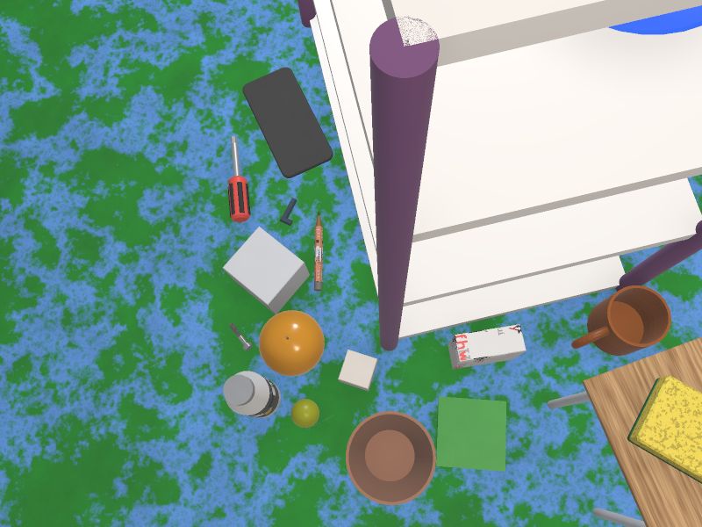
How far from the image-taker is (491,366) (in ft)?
2.631

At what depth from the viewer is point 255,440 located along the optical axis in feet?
2.600

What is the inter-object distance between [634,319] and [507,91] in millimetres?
481

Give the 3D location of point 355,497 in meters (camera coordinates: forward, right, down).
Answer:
(0.771, 0.006, 0.269)

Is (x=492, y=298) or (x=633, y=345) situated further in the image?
(x=492, y=298)

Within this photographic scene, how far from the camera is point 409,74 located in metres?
0.206

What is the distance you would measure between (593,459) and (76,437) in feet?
1.995

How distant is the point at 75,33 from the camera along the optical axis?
3.114 ft

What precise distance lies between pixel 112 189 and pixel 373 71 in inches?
29.33

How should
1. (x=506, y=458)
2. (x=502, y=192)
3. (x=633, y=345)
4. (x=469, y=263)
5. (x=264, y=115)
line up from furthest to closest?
(x=264, y=115), (x=506, y=458), (x=633, y=345), (x=469, y=263), (x=502, y=192)

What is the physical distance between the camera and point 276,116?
2.926ft

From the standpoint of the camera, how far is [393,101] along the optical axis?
0.221 meters

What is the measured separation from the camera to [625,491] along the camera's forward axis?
759 millimetres

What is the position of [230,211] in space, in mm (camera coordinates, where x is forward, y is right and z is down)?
(854, -154, -66)

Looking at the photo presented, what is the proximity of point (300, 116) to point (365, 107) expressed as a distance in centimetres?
47.7

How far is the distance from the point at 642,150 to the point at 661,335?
1.266 ft

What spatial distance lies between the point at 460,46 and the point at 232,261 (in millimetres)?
600

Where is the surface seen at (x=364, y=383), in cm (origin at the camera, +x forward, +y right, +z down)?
(76.8, 1.6, 13.7)

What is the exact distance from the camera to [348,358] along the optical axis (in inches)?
30.56

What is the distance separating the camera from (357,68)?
1.433 ft

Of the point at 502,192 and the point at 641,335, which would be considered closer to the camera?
the point at 502,192

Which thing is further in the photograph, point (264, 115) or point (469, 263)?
point (264, 115)

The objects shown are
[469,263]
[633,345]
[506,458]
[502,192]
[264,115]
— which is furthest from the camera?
[264,115]
